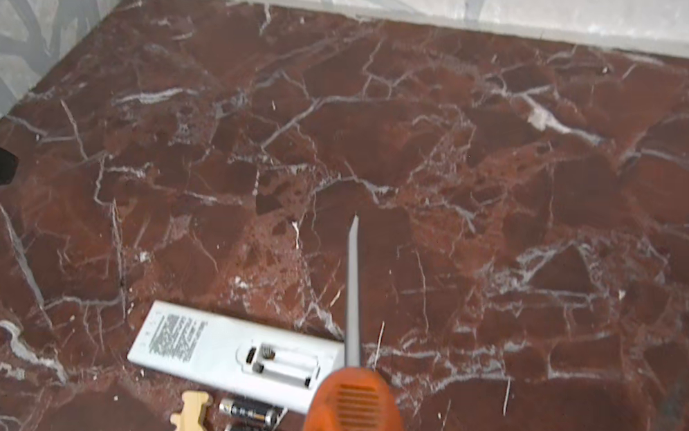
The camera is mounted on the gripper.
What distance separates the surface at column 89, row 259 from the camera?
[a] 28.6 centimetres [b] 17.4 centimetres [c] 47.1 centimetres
[c] 47.1 centimetres
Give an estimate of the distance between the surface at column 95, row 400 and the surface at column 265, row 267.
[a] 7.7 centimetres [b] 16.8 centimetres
[b] 16.8 centimetres
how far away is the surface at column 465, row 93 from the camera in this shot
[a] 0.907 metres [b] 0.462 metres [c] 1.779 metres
[b] 0.462 metres
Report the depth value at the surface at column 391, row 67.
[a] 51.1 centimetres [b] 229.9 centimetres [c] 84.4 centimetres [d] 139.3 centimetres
[a] 51.1 centimetres
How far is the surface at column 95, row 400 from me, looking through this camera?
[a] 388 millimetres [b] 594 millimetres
[a] 388 millimetres
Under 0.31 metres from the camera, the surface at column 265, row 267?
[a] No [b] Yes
[a] No
